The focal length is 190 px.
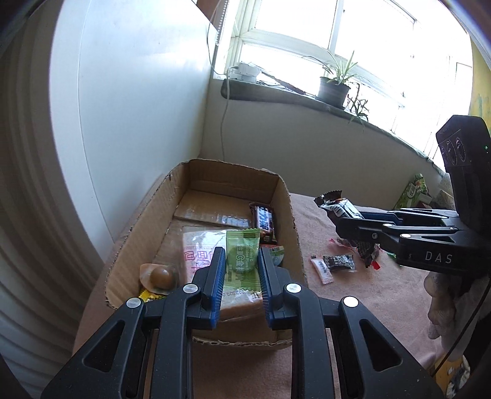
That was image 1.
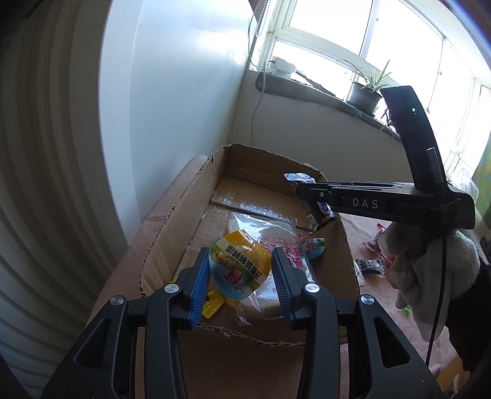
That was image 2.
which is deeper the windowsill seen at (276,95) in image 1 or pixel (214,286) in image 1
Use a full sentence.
For the windowsill seen at (276,95) in image 1 versus pixel (214,286) in image 1, the deeper object is the windowsill seen at (276,95) in image 1.
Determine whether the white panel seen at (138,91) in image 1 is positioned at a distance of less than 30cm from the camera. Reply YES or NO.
YES
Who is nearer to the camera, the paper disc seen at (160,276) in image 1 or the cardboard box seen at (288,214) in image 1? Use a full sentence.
Of the paper disc seen at (160,276) in image 1 and the cardboard box seen at (288,214) in image 1, the lower depth value goes to the paper disc.
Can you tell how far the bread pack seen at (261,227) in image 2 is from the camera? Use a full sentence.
The z-distance from the camera to the bread pack seen at (261,227) in image 2 is 19.7cm.
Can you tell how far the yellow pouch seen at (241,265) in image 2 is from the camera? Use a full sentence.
Measured from the camera, the yellow pouch seen at (241,265) in image 2 is 10.3cm away.
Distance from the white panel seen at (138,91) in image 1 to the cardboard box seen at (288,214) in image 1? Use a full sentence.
The cardboard box seen at (288,214) in image 1 and the white panel seen at (138,91) in image 1 are 26.8cm apart.
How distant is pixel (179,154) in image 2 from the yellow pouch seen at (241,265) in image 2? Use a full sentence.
In the real scene, the yellow pouch seen at (241,265) in image 2 and pixel (179,154) in image 2 are separated by 23.9cm, point to point.
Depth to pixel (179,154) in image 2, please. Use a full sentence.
Relative to the camera, pixel (179,154) in image 2 sits at a depth of 28.6cm.
